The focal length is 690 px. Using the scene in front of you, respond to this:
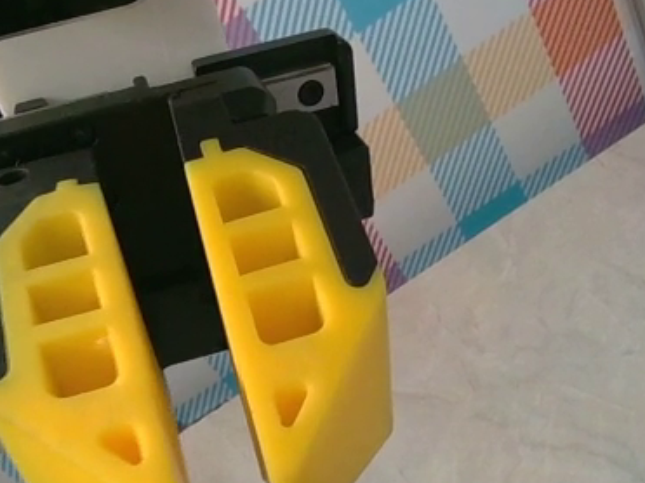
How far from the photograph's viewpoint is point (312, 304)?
0.357ft

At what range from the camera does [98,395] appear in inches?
3.74

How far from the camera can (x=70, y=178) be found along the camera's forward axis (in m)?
0.12

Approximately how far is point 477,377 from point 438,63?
349 millimetres

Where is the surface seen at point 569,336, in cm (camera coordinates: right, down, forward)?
(21.1, 8.3, 61.4)

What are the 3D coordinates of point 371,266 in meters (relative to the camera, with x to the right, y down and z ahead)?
(0.007, 0.004, 0.110)

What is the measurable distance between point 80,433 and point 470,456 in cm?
51.8

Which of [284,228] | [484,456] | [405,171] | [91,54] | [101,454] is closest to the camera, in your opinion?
[101,454]

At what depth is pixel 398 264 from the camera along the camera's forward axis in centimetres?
85.6

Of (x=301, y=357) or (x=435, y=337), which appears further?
(x=435, y=337)

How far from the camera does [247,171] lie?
12.2cm

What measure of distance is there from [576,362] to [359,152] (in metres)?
0.48

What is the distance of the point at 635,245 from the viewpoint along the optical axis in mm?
662

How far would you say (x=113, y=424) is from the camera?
0.303 feet

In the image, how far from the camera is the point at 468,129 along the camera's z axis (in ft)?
2.68

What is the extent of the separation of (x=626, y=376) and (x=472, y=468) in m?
0.14

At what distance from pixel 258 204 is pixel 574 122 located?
80.4 centimetres

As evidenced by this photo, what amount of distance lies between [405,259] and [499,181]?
14.4cm

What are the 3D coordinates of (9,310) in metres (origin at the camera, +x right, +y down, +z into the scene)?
(-0.050, 0.011, 0.103)

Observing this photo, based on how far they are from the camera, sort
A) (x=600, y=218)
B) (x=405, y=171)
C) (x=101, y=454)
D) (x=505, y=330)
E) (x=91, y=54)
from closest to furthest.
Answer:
1. (x=101, y=454)
2. (x=91, y=54)
3. (x=505, y=330)
4. (x=600, y=218)
5. (x=405, y=171)

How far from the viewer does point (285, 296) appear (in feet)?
0.35

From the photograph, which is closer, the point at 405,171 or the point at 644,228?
the point at 644,228

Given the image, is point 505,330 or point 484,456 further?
point 505,330
